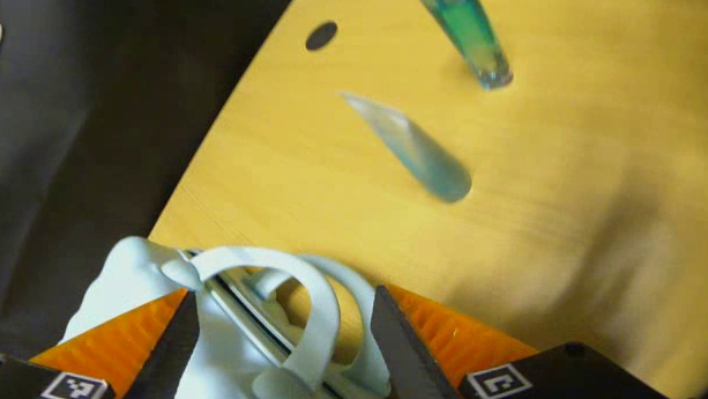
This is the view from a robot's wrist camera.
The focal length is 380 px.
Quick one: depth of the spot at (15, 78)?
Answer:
26.4 cm
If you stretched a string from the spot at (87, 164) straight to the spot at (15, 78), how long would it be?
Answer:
16.1 cm
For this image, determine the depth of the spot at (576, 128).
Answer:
22.0 cm
